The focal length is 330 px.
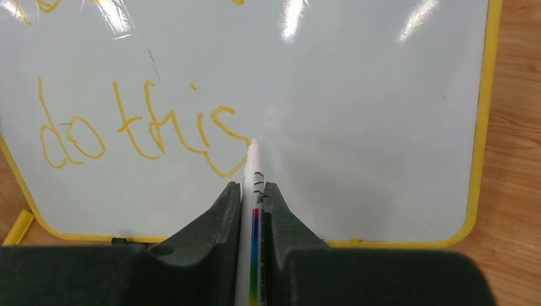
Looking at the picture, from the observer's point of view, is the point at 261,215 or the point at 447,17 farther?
the point at 447,17

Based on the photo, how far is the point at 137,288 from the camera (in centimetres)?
3.7

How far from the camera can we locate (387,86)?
181mm

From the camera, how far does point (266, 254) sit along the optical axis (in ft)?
0.348

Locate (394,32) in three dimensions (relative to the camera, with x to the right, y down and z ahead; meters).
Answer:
(0.064, -0.062, 0.169)

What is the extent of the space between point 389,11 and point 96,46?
0.177 meters

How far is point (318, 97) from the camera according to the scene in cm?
19.1

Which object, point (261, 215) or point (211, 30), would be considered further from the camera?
point (211, 30)

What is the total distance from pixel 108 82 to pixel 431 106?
20.2 cm

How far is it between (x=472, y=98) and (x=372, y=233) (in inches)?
4.13

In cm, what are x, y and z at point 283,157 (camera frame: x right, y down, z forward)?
(0.9, 0.3, 21.4)

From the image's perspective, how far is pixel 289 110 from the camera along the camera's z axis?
19.9cm

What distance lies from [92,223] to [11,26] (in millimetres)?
160

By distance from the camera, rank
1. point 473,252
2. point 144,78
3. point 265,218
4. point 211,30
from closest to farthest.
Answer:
point 265,218, point 211,30, point 144,78, point 473,252

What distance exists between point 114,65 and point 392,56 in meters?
0.171

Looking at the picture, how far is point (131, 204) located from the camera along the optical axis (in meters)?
0.259

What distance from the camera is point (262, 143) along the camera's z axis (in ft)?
0.698

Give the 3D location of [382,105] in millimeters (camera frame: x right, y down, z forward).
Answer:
(64, -27, 186)

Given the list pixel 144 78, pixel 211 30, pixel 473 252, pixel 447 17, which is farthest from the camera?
pixel 473 252

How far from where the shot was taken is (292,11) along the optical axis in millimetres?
174

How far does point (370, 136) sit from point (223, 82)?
0.094m

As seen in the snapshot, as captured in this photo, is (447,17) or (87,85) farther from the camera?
(87,85)

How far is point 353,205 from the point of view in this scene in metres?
0.218
